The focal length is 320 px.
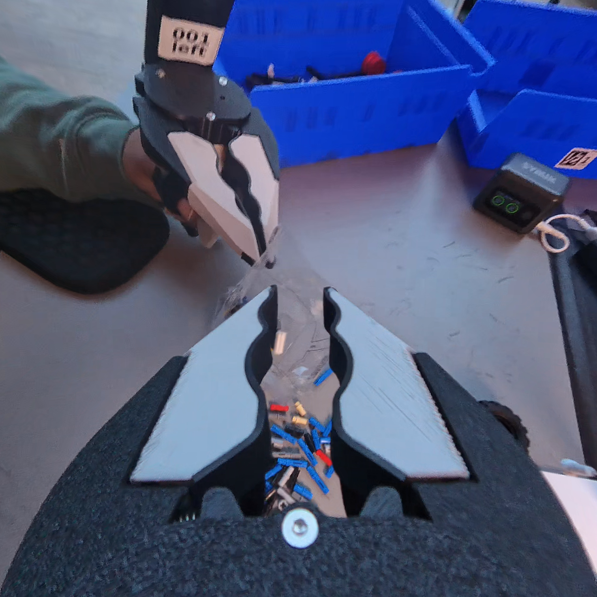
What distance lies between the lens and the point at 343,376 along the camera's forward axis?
0.326 feet

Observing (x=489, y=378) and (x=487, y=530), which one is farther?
(x=489, y=378)

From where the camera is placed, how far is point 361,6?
0.471 metres

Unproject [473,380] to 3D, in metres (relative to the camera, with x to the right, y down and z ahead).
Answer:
(0.169, 0.080, 0.296)

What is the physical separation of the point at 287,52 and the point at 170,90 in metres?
0.341

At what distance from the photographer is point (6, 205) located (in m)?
0.331

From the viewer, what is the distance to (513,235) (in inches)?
15.42

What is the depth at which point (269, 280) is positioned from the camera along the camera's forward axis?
19.9 centimetres

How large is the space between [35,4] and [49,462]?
2727 mm

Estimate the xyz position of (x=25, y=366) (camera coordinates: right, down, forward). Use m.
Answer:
(-0.233, 0.060, 0.272)

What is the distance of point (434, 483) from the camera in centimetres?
5.9

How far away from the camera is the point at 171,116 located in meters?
0.221

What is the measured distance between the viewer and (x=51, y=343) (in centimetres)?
28.4

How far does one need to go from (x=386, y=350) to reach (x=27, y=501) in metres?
0.289

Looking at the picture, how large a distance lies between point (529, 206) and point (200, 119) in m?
0.354

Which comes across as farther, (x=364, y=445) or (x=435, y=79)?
(x=435, y=79)

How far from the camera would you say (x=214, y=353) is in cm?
9.5

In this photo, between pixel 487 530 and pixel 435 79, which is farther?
pixel 435 79

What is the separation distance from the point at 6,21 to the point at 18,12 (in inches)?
3.76

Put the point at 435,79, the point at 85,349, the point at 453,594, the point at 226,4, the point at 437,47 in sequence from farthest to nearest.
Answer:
1. the point at 437,47
2. the point at 435,79
3. the point at 85,349
4. the point at 226,4
5. the point at 453,594

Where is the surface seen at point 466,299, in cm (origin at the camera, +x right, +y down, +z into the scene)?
(18.3, 0.3, 34.2)

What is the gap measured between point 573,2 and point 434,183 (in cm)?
350.5

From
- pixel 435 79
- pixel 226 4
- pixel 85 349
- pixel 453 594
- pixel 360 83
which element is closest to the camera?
pixel 453 594
